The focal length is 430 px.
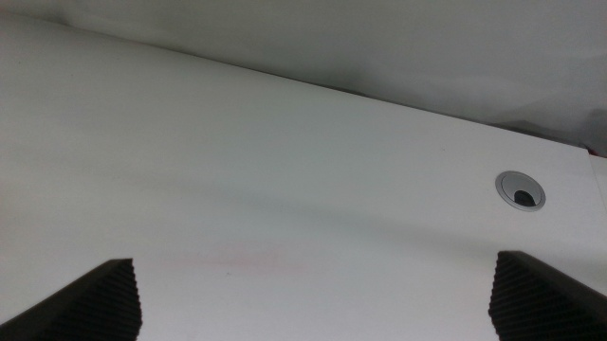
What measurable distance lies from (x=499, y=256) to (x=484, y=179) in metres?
0.40

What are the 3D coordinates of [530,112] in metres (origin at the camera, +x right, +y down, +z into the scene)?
(0.307, -0.080, 0.566)

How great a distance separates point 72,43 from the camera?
0.54m

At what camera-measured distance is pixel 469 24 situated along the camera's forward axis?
1.582 ft

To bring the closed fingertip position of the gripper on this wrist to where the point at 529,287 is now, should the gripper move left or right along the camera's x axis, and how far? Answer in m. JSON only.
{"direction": "right", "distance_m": 0.047}

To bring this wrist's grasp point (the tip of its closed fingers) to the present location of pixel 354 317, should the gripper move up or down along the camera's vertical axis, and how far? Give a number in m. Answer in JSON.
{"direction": "down", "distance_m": 0.090}

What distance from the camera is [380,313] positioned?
1.204 ft

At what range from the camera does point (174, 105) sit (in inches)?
19.47

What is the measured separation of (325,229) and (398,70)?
24.6cm

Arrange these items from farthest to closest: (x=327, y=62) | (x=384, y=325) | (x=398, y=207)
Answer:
(x=327, y=62) → (x=398, y=207) → (x=384, y=325)

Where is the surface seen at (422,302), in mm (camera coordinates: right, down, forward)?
(110, 114, 377)

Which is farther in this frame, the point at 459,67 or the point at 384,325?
the point at 459,67

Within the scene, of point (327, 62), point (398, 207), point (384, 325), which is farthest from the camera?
point (327, 62)

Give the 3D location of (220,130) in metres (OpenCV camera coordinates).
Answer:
(-0.086, -0.048, 0.480)

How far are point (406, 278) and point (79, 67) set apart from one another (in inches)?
17.22

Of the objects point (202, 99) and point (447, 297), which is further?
point (202, 99)

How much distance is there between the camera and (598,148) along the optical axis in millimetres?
600

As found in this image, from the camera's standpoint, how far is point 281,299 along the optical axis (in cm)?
36.3

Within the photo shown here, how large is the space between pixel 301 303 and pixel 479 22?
362mm

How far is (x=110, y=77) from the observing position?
20.06 inches

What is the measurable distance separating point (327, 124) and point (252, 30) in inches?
5.90

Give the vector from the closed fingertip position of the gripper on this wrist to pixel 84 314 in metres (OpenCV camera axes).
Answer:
(-0.053, -0.002, -0.026)

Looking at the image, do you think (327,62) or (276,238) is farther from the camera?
(327,62)

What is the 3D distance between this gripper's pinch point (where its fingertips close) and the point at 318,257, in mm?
278

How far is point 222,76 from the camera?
540mm

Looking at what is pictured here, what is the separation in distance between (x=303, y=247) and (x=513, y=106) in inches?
14.10

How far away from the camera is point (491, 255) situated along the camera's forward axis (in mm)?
417
